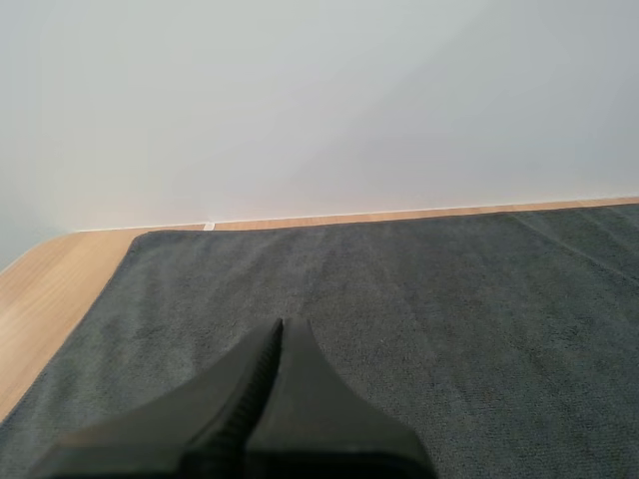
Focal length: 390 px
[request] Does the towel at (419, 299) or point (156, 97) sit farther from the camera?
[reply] point (156, 97)
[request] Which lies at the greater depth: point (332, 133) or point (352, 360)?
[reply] point (332, 133)
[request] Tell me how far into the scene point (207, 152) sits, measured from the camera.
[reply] ~17.7 inches
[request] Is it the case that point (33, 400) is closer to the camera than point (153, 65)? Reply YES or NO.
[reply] YES
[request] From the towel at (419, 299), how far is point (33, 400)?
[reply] ~11.9 inches
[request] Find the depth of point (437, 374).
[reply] ~10.5 inches
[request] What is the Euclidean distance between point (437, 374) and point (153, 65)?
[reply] ~15.6 inches
